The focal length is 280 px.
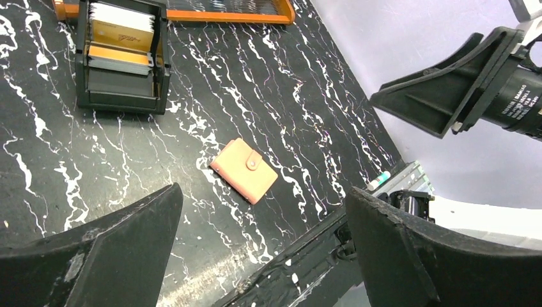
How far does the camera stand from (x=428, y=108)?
0.878ft

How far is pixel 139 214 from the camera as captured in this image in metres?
0.10

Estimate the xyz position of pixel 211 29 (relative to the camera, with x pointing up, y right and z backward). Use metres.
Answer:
(0.270, -0.116, -0.588)

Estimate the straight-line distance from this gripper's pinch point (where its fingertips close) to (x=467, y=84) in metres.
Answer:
0.23

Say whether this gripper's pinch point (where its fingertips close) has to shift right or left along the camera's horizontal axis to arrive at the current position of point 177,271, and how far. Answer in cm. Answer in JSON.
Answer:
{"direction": "left", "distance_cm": 12.9}

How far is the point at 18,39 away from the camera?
0.40 metres

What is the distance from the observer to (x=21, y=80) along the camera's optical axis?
0.39m

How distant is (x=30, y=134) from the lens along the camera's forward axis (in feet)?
1.23

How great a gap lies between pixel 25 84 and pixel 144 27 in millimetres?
190

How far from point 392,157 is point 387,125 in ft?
0.31

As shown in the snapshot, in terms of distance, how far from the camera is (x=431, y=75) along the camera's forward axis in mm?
254

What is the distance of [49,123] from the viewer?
389 millimetres

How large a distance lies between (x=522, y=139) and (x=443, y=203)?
285mm

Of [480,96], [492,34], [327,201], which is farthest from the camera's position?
[327,201]

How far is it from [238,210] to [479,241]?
0.43 m

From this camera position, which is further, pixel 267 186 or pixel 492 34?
pixel 267 186

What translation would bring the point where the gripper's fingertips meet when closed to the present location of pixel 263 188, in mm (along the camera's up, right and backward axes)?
(-40, -2, -350)

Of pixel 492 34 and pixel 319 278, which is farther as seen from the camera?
pixel 319 278

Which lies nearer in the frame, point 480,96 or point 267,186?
point 480,96

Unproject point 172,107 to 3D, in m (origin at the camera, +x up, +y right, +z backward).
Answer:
(0.087, -0.165, -0.488)

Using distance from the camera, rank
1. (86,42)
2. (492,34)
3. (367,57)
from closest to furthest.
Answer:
(492,34)
(86,42)
(367,57)

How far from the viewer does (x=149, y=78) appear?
0.46 m

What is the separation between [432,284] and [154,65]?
18.76 inches

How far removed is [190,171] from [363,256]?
15.15 inches

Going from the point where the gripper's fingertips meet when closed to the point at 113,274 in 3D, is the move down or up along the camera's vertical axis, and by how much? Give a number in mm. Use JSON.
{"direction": "down", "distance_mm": 19}

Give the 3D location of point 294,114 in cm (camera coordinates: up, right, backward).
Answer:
(9.5, 6.4, -62.3)

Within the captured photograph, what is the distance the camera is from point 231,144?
20.13 inches
